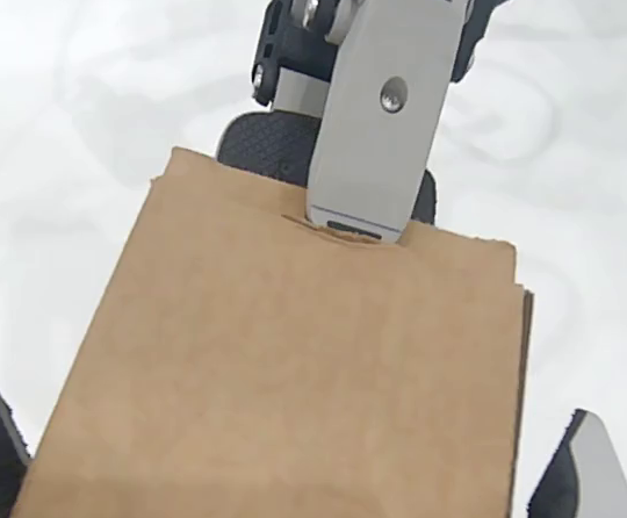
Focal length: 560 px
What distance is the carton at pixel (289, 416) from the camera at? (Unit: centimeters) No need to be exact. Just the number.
9
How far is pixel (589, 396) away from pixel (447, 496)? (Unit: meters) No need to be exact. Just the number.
0.14
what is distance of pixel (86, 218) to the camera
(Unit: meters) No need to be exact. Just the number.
0.21
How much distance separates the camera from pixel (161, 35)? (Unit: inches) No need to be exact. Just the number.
11
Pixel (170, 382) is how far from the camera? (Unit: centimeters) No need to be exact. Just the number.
9
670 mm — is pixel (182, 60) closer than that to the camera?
yes
